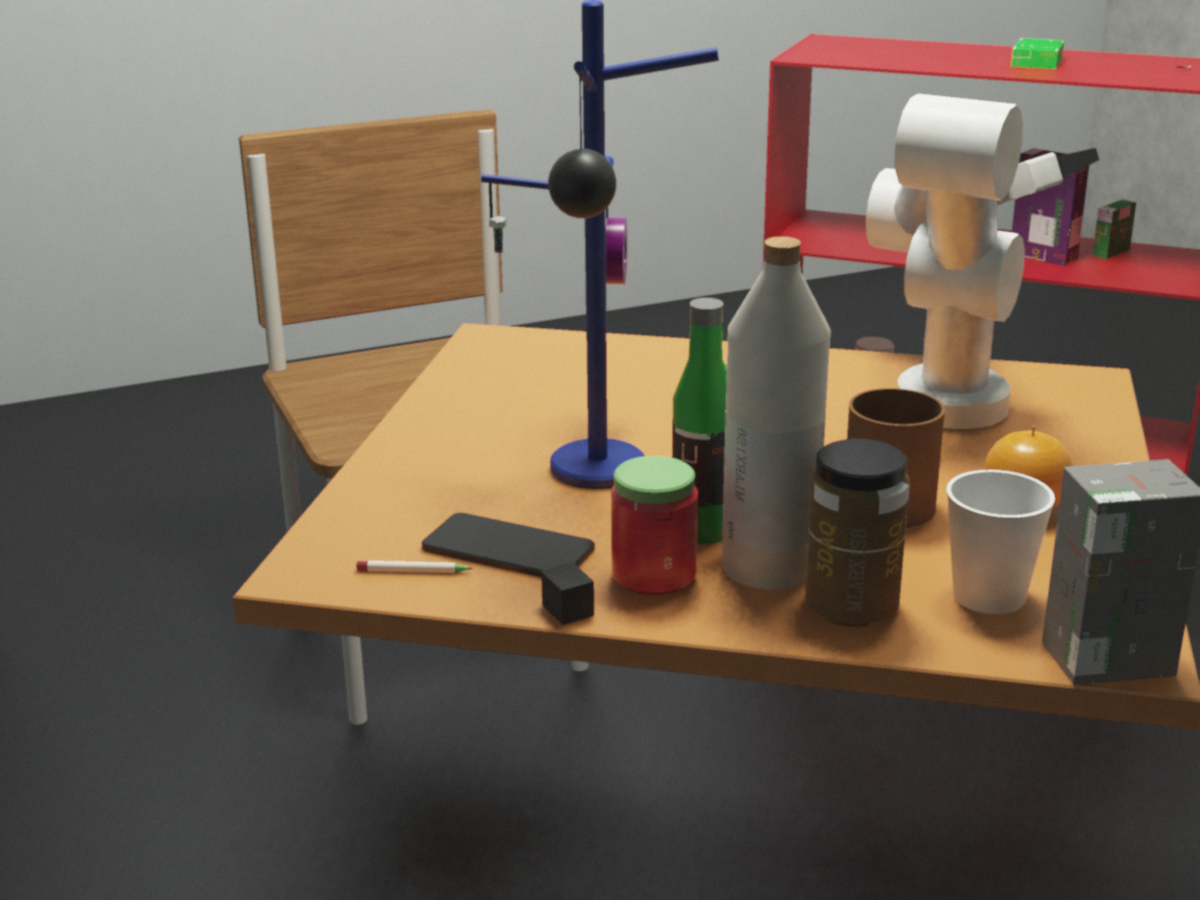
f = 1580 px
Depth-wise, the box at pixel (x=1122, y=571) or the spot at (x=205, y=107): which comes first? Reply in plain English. Looking at the box at pixel (x=1122, y=571) and the spot at (x=205, y=107), the camera sits closer to the box at pixel (x=1122, y=571).
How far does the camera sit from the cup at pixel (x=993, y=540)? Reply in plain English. The cup at pixel (x=993, y=540) is at a depth of 1.34 metres.
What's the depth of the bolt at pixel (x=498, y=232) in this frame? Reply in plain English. From the viewpoint of this photo, the bolt at pixel (x=498, y=232) is 1.54 metres away.
